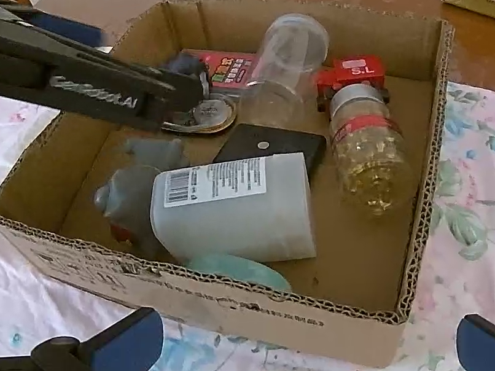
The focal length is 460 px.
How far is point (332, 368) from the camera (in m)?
0.250
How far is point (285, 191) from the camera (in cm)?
22.6
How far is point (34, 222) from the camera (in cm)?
27.2
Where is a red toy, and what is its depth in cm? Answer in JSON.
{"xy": [358, 69], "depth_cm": 33.5}
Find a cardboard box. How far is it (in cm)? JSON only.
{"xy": [325, 324], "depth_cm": 20.2}
